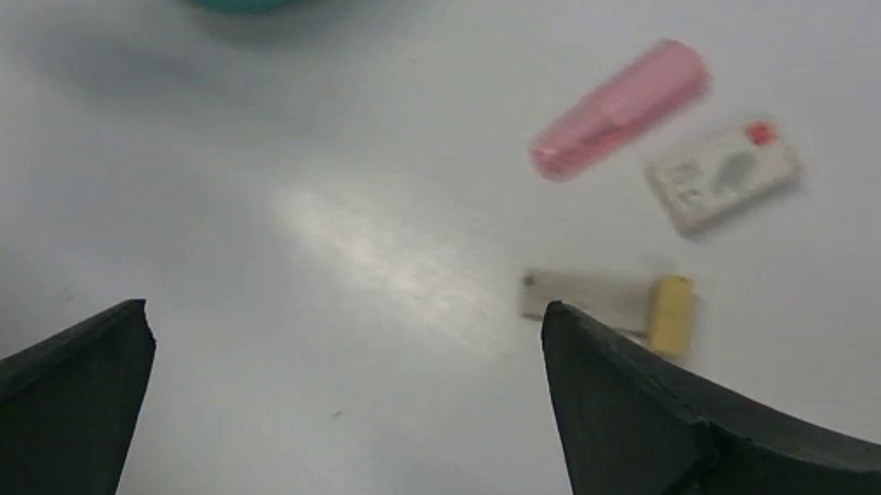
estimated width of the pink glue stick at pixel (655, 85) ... 1.1 in
